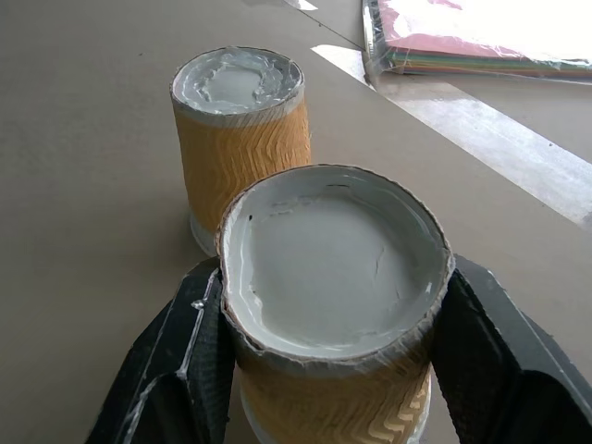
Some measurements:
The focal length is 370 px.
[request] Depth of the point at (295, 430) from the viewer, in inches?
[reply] About 3 in.
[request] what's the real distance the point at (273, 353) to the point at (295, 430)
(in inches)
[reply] About 1 in.
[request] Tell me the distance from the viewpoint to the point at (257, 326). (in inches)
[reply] About 3 in.
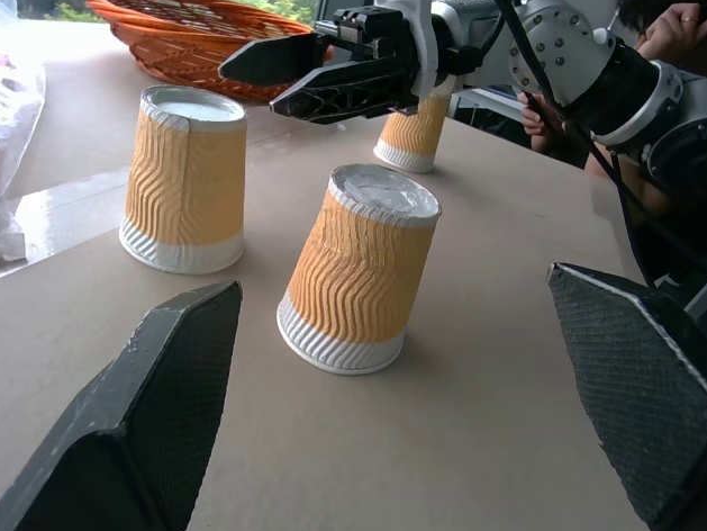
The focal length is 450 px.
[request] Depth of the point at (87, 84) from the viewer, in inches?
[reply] About 17 in.
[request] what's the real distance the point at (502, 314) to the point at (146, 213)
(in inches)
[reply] About 9 in.
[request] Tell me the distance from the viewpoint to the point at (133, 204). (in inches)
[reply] About 10 in.
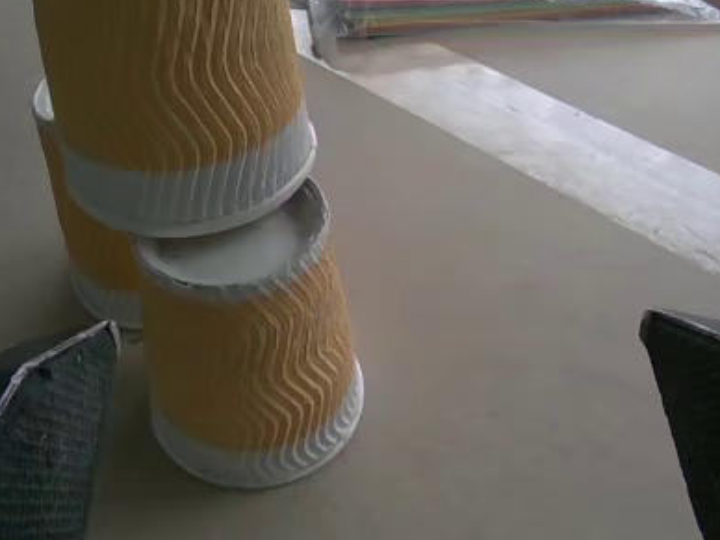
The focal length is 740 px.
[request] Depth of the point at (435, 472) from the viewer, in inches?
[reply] About 9 in.
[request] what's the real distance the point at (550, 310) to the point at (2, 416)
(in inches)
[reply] About 9 in.
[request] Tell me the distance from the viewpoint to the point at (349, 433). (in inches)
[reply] About 9 in.
